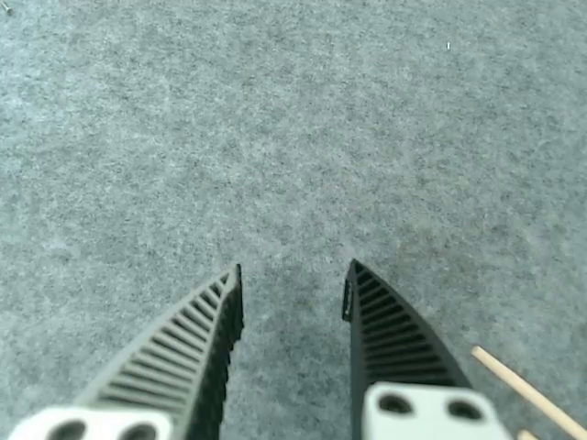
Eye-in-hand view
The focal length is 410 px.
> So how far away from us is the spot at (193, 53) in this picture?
Maybe 22.6 cm.
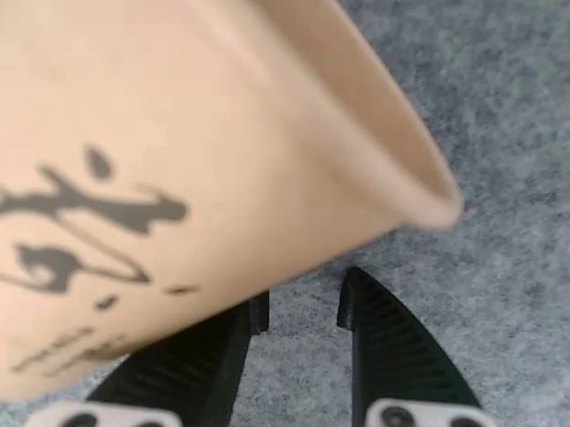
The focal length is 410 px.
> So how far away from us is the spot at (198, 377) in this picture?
Maybe 8.5 cm.
